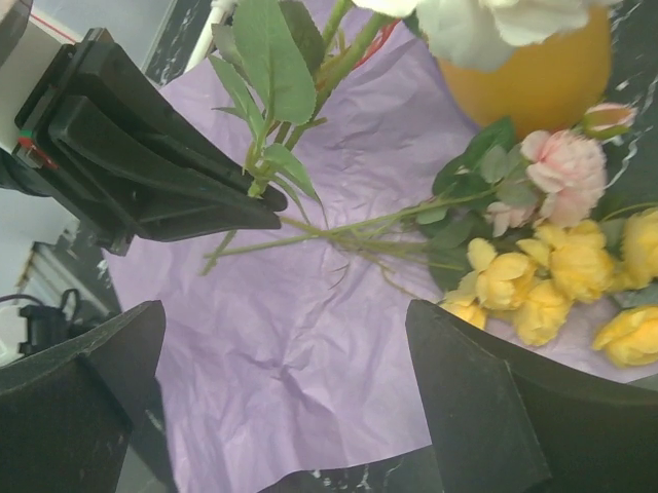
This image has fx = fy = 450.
Input: If this photo were flipped top-to-bottom, on which side would the vase appear, right or left?
Options: right | left
Output: right
Input: Which side edge of the frame is the vase closest to: right or left?
Options: right | left
Output: right
